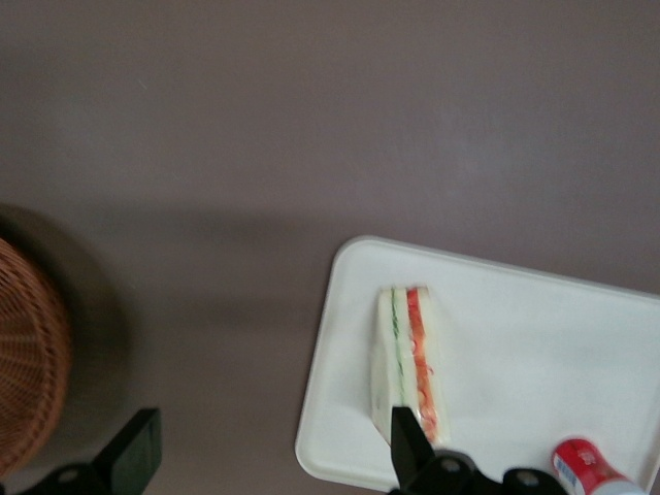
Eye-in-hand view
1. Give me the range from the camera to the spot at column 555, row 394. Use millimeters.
About 412 mm
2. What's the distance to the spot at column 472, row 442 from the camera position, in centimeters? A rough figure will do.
About 42 cm
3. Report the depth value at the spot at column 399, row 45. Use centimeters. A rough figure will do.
About 36 cm
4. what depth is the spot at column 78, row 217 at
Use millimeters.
About 395 mm
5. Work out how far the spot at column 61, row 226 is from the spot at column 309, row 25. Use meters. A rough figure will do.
About 0.31 m
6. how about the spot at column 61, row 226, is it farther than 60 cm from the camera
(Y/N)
N
